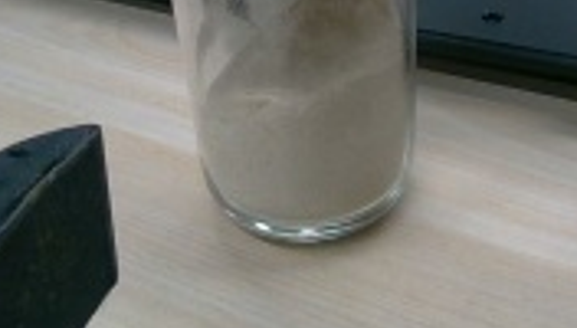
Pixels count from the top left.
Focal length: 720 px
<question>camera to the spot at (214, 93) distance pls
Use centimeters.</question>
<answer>Depth: 20.9cm.</answer>
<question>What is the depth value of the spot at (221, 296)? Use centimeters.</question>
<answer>Looks like 21.9cm.</answer>
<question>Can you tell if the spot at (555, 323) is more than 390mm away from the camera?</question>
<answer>no</answer>
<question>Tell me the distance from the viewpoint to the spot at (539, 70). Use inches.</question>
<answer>11.5in, roughly.</answer>
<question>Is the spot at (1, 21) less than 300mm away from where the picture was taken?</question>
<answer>no</answer>
